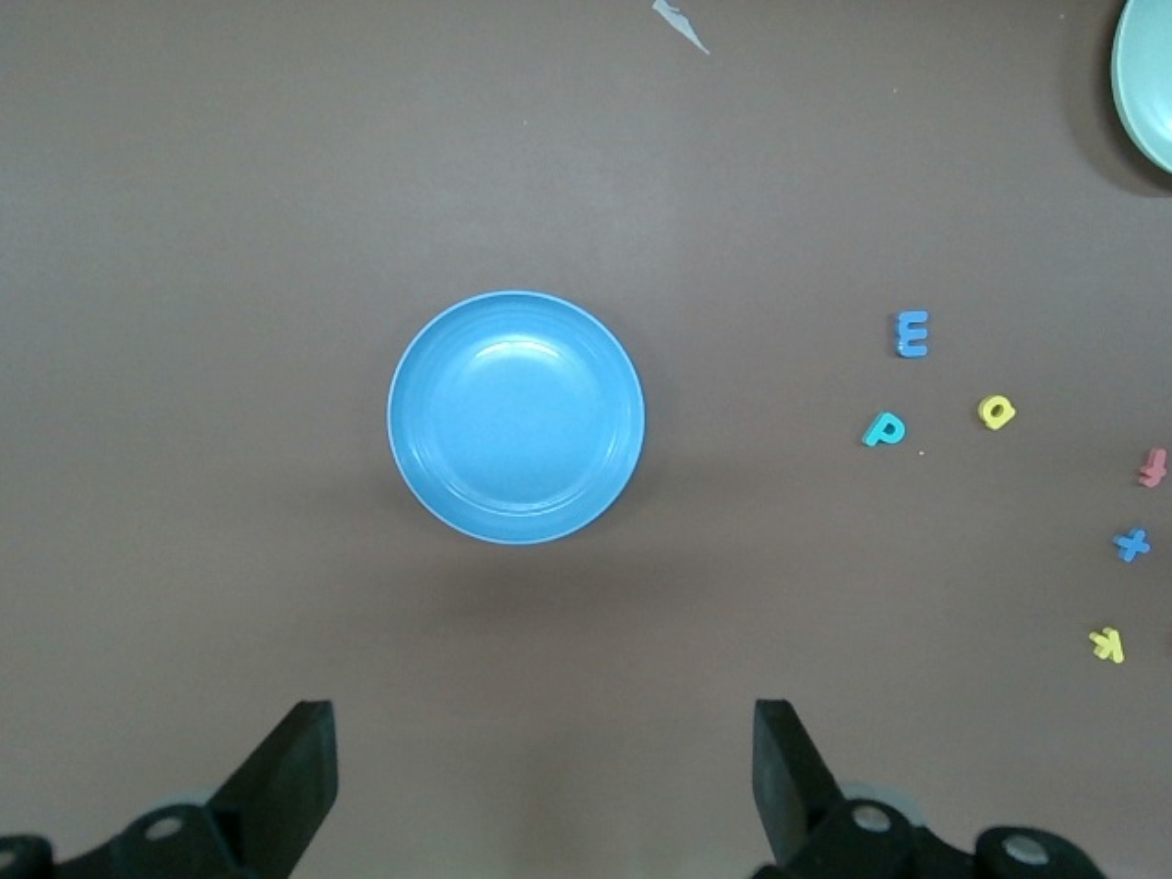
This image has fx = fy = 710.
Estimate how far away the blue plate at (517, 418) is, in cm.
54.8
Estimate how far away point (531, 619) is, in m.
0.603
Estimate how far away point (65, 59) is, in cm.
50.8
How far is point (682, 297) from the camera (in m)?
0.562
